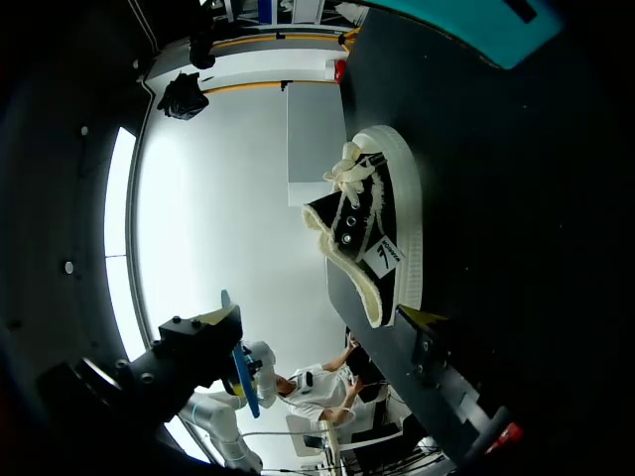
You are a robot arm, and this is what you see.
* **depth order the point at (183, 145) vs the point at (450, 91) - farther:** the point at (183, 145)
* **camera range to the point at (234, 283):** 155 cm
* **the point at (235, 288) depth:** 154 cm
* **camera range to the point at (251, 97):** 161 cm
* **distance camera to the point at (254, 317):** 156 cm
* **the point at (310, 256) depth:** 165 cm
